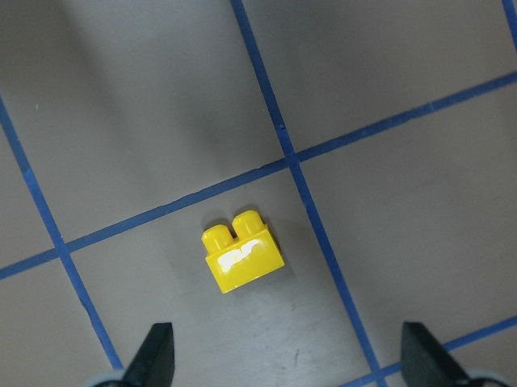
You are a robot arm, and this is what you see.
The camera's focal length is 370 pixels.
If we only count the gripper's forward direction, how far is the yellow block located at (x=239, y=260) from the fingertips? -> In the gripper's forward direction, the gap from the tips to the yellow block located at (x=239, y=260) measures 17.4 cm.
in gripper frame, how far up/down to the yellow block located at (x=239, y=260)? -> The up/down offset of the yellow block located at (x=239, y=260) from the tool axis, in the end effector's frame, is 2.1 cm down.
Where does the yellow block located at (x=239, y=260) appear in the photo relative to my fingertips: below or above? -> In the photo, the yellow block located at (x=239, y=260) is above the fingertips.
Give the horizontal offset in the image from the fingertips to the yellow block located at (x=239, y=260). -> The arm's lateral step to align the jaws with the yellow block located at (x=239, y=260) is 3.3 cm left.
